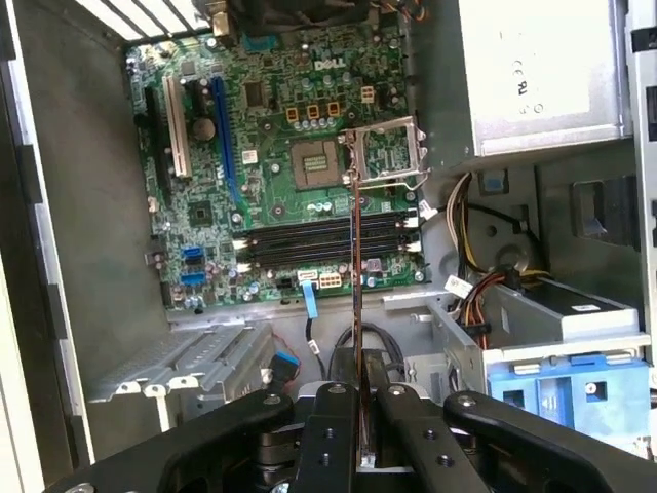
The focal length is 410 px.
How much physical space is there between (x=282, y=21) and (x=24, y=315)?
0.252 meters

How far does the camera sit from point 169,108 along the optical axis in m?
0.350

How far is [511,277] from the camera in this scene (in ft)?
0.999

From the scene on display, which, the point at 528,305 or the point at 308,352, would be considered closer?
the point at 528,305

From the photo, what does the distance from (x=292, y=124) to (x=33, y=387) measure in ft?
0.878

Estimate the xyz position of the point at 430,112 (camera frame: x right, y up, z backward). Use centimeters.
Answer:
(7.8, 10.6, -31.0)

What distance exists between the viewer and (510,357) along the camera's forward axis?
0.713 feet

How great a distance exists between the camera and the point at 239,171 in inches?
14.41

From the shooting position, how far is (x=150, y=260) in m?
0.365

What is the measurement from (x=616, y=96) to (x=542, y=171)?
0.478 ft

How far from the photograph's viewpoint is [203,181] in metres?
0.366

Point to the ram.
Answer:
[356,277]

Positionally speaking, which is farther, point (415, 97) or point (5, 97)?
point (415, 97)

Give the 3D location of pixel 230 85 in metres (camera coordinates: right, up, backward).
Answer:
(-0.088, 0.148, -0.360)

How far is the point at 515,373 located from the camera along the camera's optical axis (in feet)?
0.715

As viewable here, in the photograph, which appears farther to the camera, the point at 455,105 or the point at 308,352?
the point at 308,352

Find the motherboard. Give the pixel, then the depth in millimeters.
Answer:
(267, 123), 361 millimeters

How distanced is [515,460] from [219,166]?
0.332 m

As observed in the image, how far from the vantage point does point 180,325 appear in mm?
388
